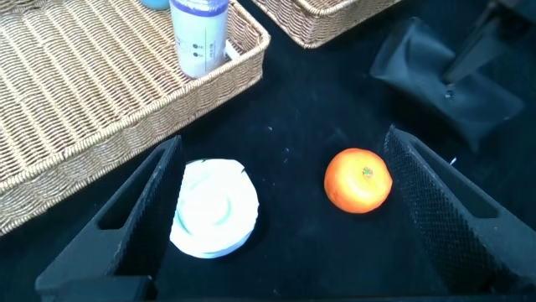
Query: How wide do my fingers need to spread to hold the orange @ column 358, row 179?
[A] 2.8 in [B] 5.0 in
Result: A
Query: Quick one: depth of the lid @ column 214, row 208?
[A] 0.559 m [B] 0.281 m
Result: B
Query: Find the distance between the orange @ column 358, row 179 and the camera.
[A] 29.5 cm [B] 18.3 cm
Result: A
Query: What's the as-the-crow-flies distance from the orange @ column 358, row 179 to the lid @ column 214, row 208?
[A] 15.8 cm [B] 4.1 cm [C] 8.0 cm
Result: A
